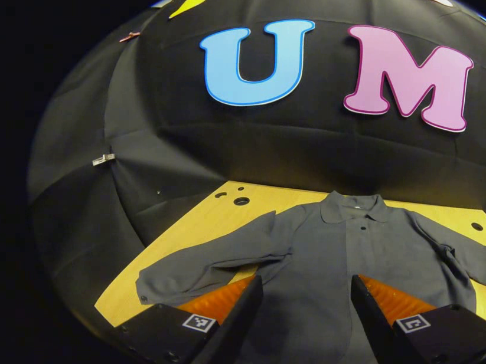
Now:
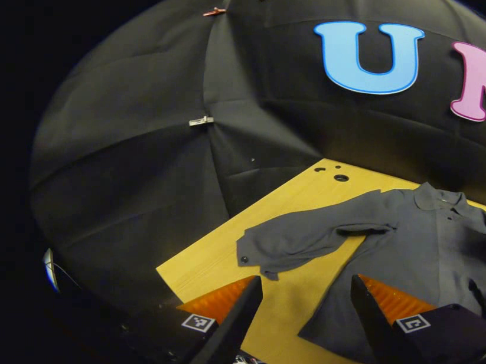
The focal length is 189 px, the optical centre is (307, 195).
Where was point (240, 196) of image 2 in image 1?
[153, 231]
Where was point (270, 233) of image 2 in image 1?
[161, 273]
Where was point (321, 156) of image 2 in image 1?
[225, 179]
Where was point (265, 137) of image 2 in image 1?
[164, 166]
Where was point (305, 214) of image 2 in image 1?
[194, 250]
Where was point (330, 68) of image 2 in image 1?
[210, 84]
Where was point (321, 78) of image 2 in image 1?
[204, 96]
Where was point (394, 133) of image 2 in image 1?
[285, 144]
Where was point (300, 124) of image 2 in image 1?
[194, 148]
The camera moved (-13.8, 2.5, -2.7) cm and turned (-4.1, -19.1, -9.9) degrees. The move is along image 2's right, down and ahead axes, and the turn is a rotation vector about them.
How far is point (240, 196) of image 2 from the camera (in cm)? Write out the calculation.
Same point in image 1: (153, 231)
Lens distortion: too large to triangulate
Estimated depth ≈ 83.2 cm
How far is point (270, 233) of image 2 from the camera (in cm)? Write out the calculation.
Same point in image 1: (161, 273)
Lens distortion: too large to triangulate
Estimated depth ≈ 39.7 cm
